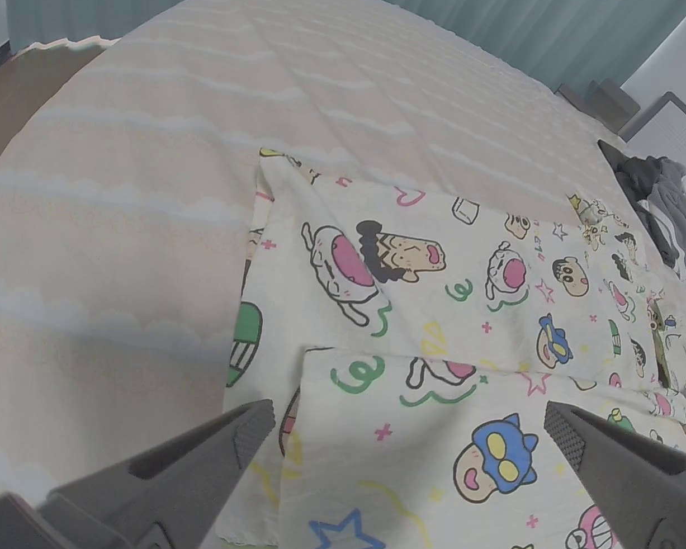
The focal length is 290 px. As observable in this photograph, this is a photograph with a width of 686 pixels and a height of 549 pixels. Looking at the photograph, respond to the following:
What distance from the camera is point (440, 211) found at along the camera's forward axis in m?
0.202

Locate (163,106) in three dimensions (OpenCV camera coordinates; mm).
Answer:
(-153, -132, 205)

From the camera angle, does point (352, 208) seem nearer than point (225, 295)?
No

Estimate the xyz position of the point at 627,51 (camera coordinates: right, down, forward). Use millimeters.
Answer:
(1568, -1331, 868)

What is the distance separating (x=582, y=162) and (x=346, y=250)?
2.210 ft

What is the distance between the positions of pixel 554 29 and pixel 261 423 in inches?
70.68

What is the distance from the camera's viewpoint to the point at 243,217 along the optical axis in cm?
17.1

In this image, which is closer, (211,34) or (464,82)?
(211,34)

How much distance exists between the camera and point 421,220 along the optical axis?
7.73 inches

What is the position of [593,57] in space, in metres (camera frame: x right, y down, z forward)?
(1.338, -1.251, 0.976)

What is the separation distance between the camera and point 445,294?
6.95 inches

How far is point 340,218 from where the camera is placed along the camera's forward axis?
18.2 centimetres

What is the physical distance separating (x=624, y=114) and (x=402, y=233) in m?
1.996

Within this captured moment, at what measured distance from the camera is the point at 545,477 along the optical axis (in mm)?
111

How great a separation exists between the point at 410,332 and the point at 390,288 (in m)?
0.031

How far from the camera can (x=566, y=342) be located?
7.04 inches

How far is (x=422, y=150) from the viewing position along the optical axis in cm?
26.3

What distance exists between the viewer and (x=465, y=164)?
0.280 m

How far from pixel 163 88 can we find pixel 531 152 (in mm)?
495

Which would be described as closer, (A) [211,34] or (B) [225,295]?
(B) [225,295]

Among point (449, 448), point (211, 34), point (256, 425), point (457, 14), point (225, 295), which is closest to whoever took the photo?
point (256, 425)

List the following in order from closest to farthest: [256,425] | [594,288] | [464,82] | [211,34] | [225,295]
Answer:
1. [256,425]
2. [225,295]
3. [594,288]
4. [211,34]
5. [464,82]

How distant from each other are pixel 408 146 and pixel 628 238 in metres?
0.375
